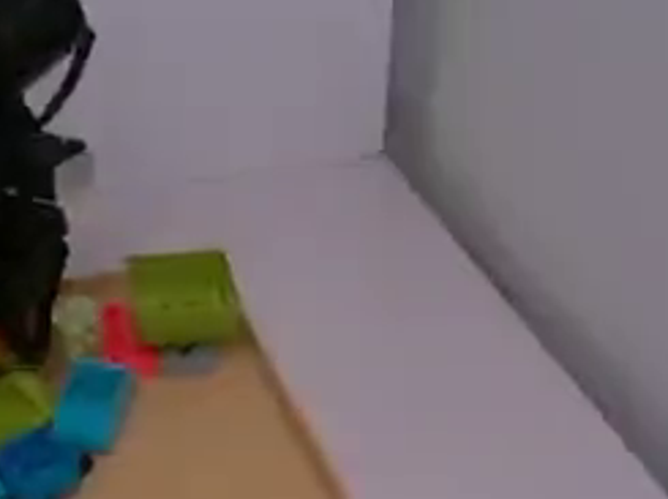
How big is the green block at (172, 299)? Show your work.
Physical size ≈ 6.1 cm
Edges: (133, 303), (236, 294)
Size in the image = sqrt((236 - 133)^2 + (303 - 294)^2) = 103 px
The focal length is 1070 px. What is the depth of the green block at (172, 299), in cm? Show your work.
Distance from the camera = focal length * physical size / size in the image = 1070 * 6.1 / 103 = 63.4 cm
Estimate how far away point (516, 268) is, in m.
0.724
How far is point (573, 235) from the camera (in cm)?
64.7
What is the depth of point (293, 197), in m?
0.815
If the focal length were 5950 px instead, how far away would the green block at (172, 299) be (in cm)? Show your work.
Distance from the camera = focal length * physical size / size in the image = 5950 * 6.1 / 103 = 352.4 cm
